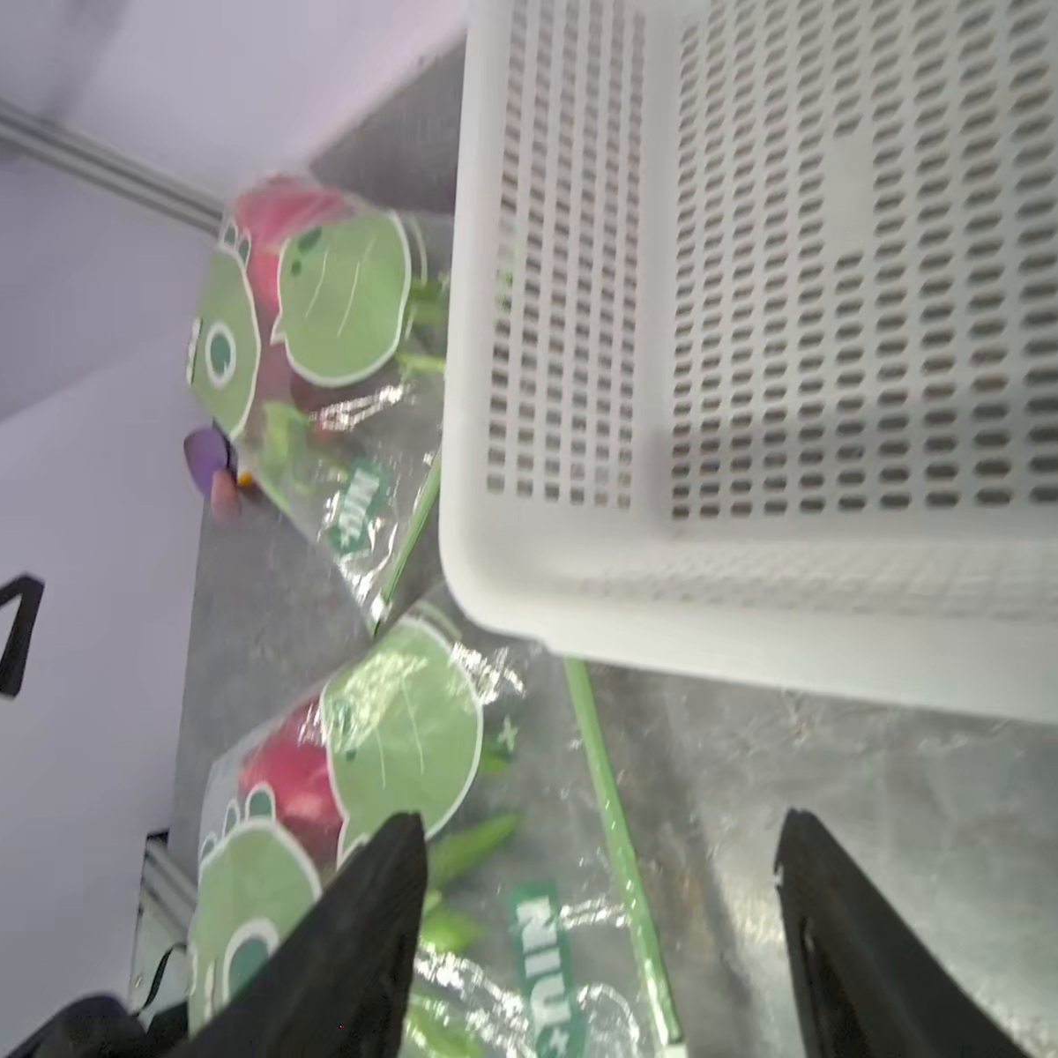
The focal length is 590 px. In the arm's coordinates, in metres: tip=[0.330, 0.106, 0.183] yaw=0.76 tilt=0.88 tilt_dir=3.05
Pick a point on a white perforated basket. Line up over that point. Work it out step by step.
White perforated basket: pixel (889, 321)
Where the gripper would land: (877, 715)
Error right in the picture ≈ 0.015 m
Error up in the picture ≈ 0.144 m
Picture right, in the arm's axes = (cos(yaw), sin(yaw)) = (cos(0.76), sin(0.76)) = (0.725, 0.689)
Picture up, in the arm's axes = (-sin(yaw), cos(yaw)) = (-0.689, 0.725)
Move = error right × picture right + error up × picture up = 0.015 × (0.725, 0.689) + 0.144 × (-0.689, 0.725) = (-0.088, 0.115) m
New position = tip + move = (0.330, 0.106) + (-0.088, 0.115) = (0.242, 0.221) m
Length of the move = √((-0.088)² + 0.115²) = 0.145 m
Already lined up (within 0.02 m)? 0.145 ≥ 0.02, so no
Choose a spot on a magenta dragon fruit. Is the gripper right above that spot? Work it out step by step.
Magenta dragon fruit: pixel (292, 778)
Where the gripper would land: (877, 715)
Error right in the picture ≈ -0.302 m
Error up in the picture ≈ -0.054 m
Picture right, in the arm's axes = (cos(yaw), sin(yaw)) = (cos(0.76), sin(0.76)) = (0.725, 0.689)
Picture up, in the arm's axes = (-sin(yaw), cos(yaw)) = (-0.689, 0.725)
Move = error right × picture right + error up × picture up = -0.302 × (0.725, 0.689) + (-0.054) × (-0.689, 0.725) = (-0.182, -0.247) m
New position = tip + move = (0.330, 0.106) + (-0.182, -0.247) = (0.148, -0.141) m
Length of the move = √((-0.182)² + (-0.247)²) = 0.307 m
Lined up (within 0.02 m)? 0.307 ≥ 0.02, so no
